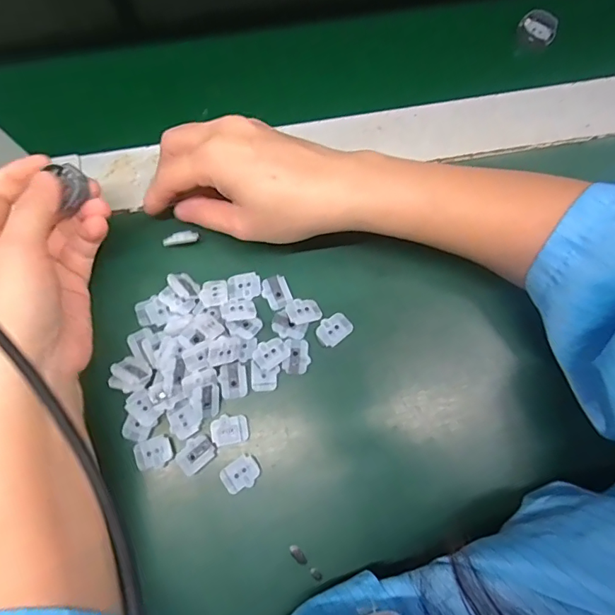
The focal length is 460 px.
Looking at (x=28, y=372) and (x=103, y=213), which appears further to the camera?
(x=103, y=213)

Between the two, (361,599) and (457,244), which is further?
(457,244)

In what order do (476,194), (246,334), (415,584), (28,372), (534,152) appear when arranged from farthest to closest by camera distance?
(534,152), (246,334), (476,194), (415,584), (28,372)

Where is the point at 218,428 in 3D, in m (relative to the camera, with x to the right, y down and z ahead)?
(-0.053, 0.072, 0.278)

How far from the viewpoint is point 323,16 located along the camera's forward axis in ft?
3.74

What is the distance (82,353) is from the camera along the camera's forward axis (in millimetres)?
257

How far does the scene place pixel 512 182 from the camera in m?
0.25

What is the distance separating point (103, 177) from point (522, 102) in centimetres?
30.8

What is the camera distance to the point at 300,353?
0.29 meters

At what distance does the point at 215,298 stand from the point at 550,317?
200mm

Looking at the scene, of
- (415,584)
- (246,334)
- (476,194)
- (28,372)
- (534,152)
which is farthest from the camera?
(534,152)

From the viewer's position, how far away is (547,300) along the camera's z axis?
255 millimetres

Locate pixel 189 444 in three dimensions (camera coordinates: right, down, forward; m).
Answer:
(-0.070, 0.081, 0.277)

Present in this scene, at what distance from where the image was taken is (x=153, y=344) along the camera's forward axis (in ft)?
0.93

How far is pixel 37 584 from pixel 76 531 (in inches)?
1.03

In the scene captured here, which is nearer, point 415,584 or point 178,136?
point 415,584

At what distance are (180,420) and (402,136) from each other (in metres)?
0.25

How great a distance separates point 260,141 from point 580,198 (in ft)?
0.57

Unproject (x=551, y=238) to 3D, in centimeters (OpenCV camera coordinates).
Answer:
(13.1, -3.7, 24.0)

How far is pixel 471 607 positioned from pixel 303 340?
0.16 metres

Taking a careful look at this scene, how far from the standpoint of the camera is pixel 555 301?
24.8cm

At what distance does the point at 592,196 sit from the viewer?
0.23 m

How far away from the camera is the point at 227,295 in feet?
0.97
